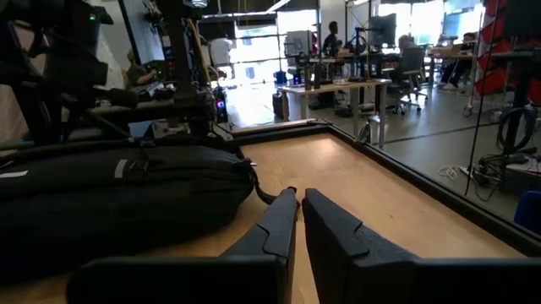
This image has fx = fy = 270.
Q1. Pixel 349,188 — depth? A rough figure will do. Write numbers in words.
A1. Four hundred eighty-six millimetres.

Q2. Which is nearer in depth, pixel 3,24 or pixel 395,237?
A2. Pixel 395,237.

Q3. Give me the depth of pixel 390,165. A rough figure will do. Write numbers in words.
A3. Five hundred forty-five millimetres.

